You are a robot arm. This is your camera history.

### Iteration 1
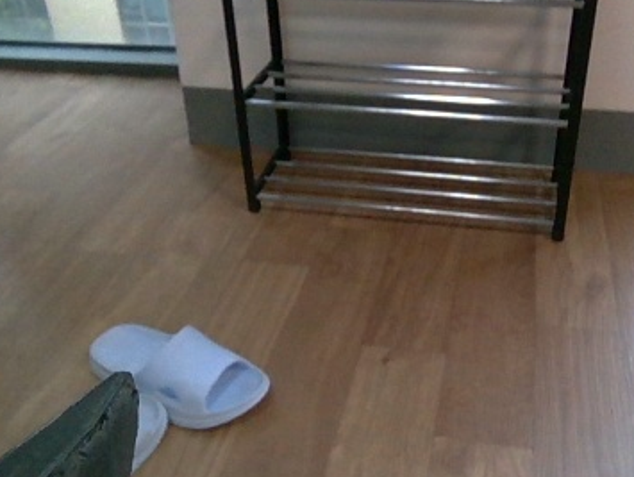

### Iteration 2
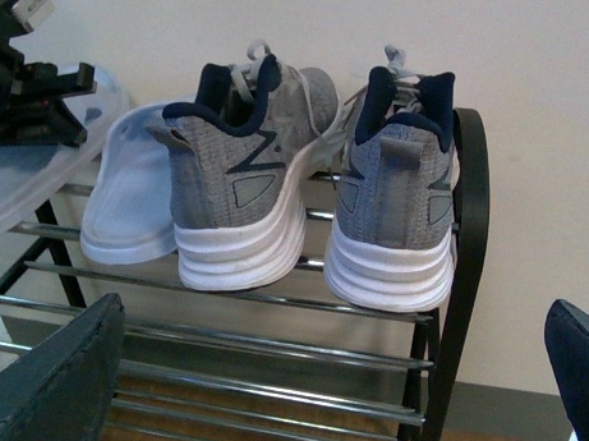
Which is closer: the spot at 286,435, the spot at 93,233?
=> In the depth comparison of the spot at 286,435 and the spot at 93,233, the closer one is the spot at 93,233.
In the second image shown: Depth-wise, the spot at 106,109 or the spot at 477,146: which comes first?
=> Looking at the spot at 106,109 and the spot at 477,146, the camera sits closer to the spot at 477,146.
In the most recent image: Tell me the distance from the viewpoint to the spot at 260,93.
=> The spot at 260,93 lies at roughly 34.3 cm from the camera.
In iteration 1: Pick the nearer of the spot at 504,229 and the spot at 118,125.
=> For the spot at 504,229 versus the spot at 118,125, closer to the camera is the spot at 504,229.
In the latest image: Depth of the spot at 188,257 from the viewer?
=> Relative to the camera, the spot at 188,257 sits at a depth of 34.4 cm.
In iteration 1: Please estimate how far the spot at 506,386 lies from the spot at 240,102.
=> Straight-line distance, the spot at 506,386 to the spot at 240,102: 59.9 cm.
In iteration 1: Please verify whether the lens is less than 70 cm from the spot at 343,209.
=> no
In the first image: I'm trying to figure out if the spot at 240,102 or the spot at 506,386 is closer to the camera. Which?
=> When the spot at 240,102 and the spot at 506,386 are compared by distance to the camera, the closer is the spot at 506,386.
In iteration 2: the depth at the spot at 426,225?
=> The z-distance from the camera to the spot at 426,225 is 30.2 cm.
